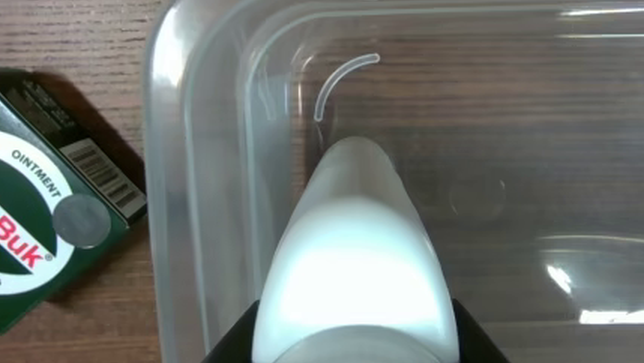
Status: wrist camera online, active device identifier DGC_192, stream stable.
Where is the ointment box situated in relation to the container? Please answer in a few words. To the left of the container
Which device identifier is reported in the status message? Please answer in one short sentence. The reported device identifier is DGC_192.
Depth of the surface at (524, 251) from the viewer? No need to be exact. About 18 centimetres
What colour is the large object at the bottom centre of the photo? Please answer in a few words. Mostly white
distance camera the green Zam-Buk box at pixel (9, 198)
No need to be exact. About 16 centimetres
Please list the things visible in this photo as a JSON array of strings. ["ointment box", "transparent plastic container", "smooth rounded object", "wood-grain surface"]
